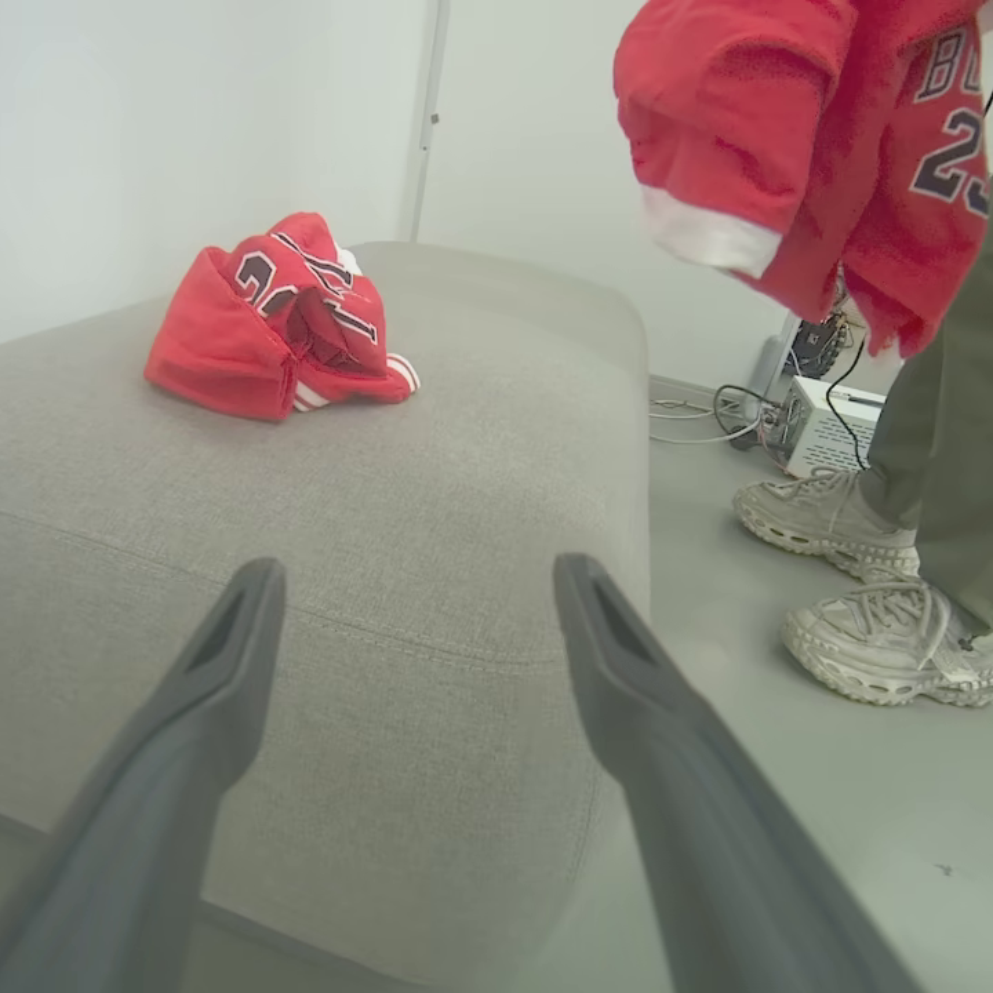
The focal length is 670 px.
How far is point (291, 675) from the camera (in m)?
0.322
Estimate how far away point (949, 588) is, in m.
0.776
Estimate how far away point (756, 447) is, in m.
1.598
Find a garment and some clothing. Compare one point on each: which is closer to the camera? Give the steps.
Garment: at (268, 349), depth: about 37.9 cm
Clothing: at (800, 105), depth: about 22.5 cm
Compare the depths: 22.5 < 37.9
Closer: clothing
